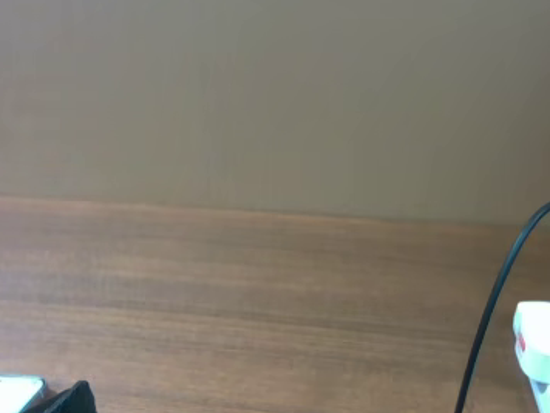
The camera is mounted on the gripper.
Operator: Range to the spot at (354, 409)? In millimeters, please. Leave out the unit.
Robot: 335
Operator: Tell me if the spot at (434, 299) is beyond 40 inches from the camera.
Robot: No
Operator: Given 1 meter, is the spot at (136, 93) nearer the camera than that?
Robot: Yes
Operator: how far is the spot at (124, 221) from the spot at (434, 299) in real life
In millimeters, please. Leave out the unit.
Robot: 386
